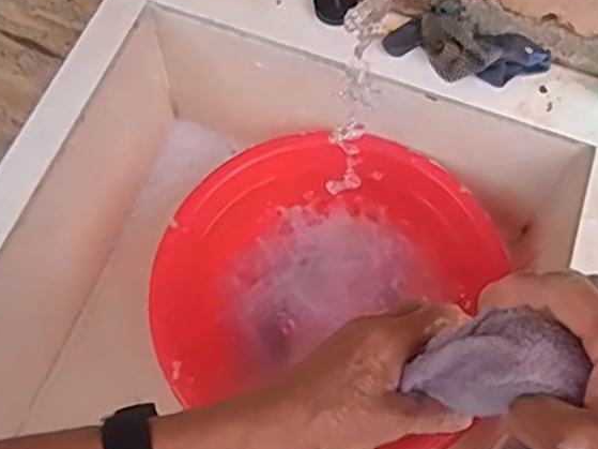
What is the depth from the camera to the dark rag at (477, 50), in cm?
59.6
